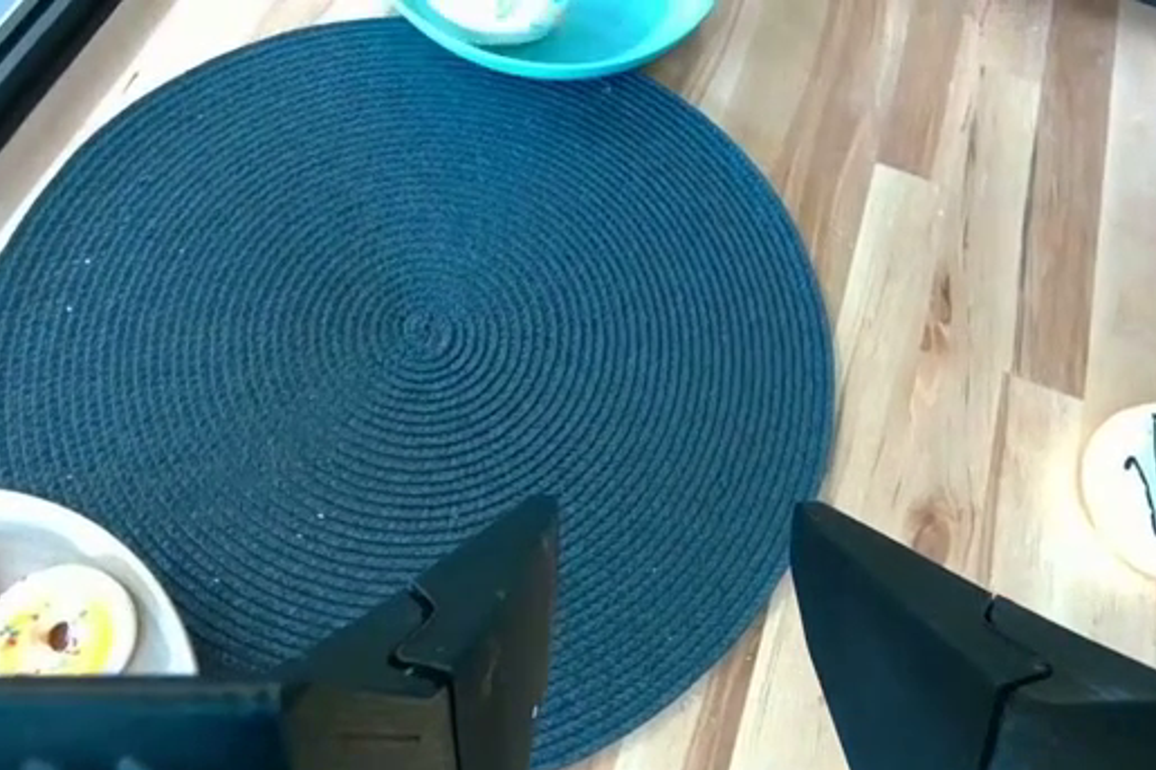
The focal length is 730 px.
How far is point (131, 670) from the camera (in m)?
0.263
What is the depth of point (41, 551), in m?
0.267
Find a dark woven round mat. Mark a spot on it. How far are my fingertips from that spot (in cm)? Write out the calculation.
Where the fingertips would meet: at (692, 538), depth ≈ 11.0 cm
Dark woven round mat: at (398, 337), depth ≈ 33.2 cm
Forward = object depth − fingertip depth = 33.2 − 11.0 = 22.2 cm
Right of the fingertips ≈ -11.4 cm
Down from the fingertips ≈ -5.3 cm
Distance = √(forward² + right² + down²) = √(22.2² + (-11.4)² + (-5.3)²) = 25.5 cm
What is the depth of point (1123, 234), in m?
0.411
